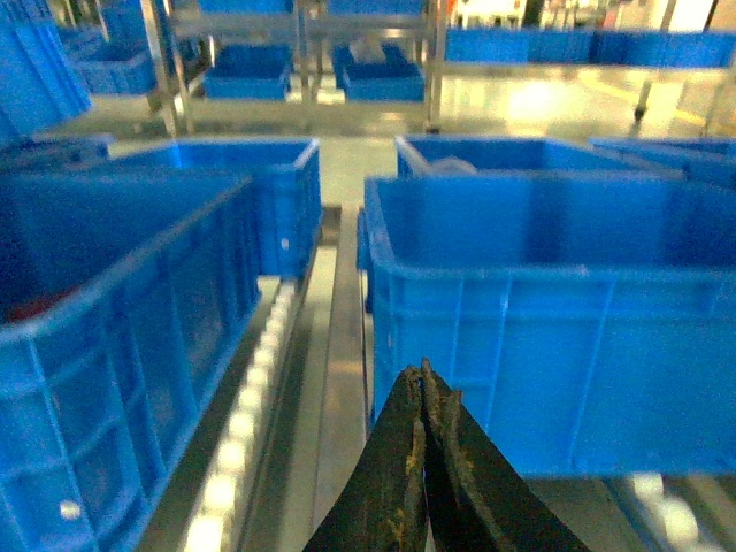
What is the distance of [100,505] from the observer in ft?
0.869

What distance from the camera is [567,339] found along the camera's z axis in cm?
28.9

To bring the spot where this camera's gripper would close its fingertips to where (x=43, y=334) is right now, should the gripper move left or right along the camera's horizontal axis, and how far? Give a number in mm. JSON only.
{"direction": "left", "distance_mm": 170}

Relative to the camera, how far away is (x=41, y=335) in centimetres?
22.1

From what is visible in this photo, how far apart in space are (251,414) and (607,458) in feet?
0.964

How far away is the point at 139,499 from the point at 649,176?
0.657 meters

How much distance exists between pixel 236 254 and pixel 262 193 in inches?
5.40

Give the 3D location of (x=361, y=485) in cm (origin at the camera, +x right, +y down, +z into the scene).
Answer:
(-0.3, 2.9, 6.8)

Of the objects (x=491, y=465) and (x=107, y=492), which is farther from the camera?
(x=107, y=492)

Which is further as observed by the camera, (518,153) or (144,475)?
(518,153)

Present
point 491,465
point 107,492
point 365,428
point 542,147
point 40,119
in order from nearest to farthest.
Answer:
1. point 491,465
2. point 107,492
3. point 365,428
4. point 40,119
5. point 542,147

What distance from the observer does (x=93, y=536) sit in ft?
0.846

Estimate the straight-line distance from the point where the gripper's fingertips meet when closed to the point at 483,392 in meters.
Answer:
0.217

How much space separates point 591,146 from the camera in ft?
2.831

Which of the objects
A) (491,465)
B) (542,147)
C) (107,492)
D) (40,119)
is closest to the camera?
(491,465)

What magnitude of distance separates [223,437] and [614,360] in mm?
318

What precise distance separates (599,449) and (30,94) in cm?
100.6

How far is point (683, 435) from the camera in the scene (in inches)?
12.89

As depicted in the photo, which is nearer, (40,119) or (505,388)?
(505,388)

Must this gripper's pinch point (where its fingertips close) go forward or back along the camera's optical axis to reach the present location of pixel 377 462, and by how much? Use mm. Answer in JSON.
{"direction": "back", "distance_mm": 29}

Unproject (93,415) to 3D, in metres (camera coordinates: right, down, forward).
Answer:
(-0.159, 0.073, 0.258)

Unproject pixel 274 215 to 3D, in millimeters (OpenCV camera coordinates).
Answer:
(-145, -97, 647)

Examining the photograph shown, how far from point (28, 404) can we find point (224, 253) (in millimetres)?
273

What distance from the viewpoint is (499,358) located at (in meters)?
0.292

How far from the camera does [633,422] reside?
12.54 inches

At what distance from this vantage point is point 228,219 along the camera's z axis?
0.491m

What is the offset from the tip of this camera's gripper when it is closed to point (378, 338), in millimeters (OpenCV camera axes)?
(-9, 13, 211)
